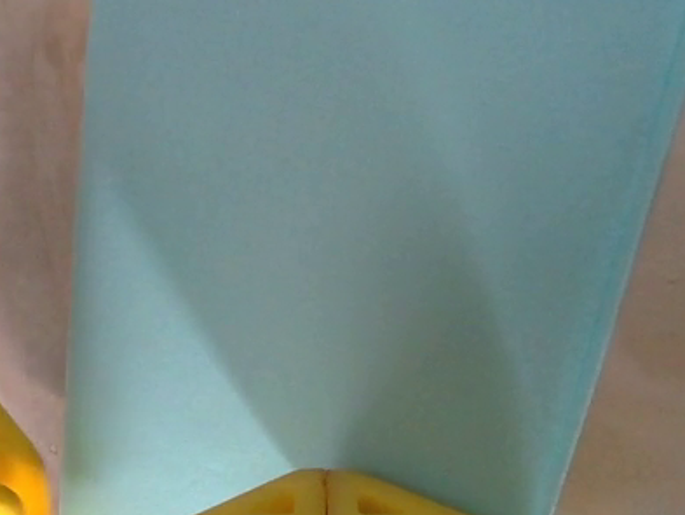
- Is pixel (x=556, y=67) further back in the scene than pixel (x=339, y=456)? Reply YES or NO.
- NO
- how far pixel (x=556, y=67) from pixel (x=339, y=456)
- 2.3 in
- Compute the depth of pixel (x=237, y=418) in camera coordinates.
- 4.2 in
